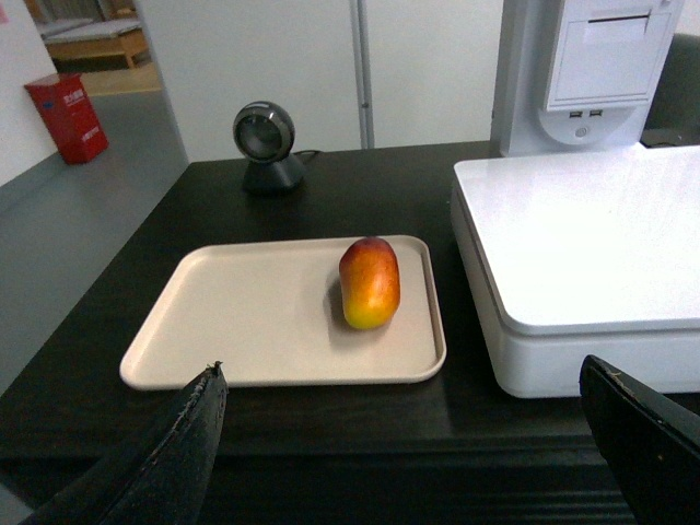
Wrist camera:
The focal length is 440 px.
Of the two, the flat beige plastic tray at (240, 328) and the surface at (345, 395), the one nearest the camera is the surface at (345, 395).
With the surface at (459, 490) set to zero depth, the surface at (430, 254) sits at 15.9 centimeters.
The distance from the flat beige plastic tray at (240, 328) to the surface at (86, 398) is 14.7 centimeters.
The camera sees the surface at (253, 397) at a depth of 38.1 centimeters.
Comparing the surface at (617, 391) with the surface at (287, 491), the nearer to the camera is the surface at (617, 391).
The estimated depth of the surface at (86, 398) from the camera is 39.6 centimeters.
